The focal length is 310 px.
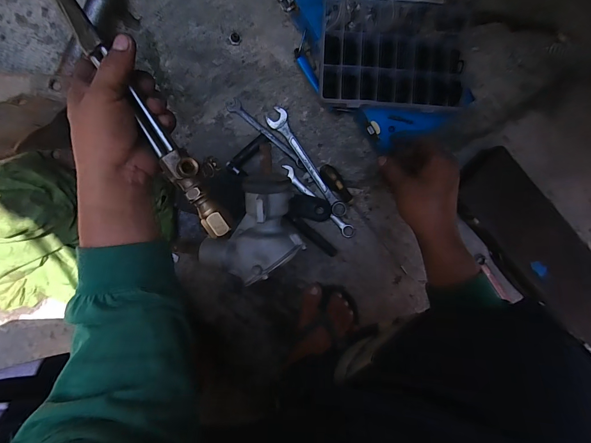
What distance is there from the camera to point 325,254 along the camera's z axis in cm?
54.9

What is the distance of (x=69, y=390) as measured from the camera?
245 mm

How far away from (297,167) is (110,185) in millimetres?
307

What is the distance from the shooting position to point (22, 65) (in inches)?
19.15

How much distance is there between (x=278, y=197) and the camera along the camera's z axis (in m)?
0.399

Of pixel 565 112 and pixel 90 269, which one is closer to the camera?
pixel 90 269

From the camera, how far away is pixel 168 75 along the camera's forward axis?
1.599ft

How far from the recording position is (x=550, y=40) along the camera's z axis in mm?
514

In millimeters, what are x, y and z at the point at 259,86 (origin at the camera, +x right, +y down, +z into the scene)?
(-59, -218, 498)

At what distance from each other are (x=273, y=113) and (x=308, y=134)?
6.7cm

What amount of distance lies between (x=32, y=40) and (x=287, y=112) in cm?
41.6

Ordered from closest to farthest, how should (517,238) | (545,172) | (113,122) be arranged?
(113,122)
(517,238)
(545,172)

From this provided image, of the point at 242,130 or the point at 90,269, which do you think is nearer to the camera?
the point at 90,269

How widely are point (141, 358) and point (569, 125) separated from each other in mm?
754

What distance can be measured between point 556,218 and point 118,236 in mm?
629

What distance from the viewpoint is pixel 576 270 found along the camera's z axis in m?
0.540

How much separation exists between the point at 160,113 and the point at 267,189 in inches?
6.07

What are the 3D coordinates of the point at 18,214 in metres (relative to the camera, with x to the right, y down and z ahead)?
(-0.379, -0.010, 0.423)

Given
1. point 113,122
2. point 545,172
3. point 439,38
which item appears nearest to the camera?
point 113,122

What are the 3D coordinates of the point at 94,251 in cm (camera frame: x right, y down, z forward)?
(-17.1, 2.5, 26.4)

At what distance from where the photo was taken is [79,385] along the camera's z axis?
0.248 metres

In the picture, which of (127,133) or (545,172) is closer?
(127,133)

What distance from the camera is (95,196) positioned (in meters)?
0.262
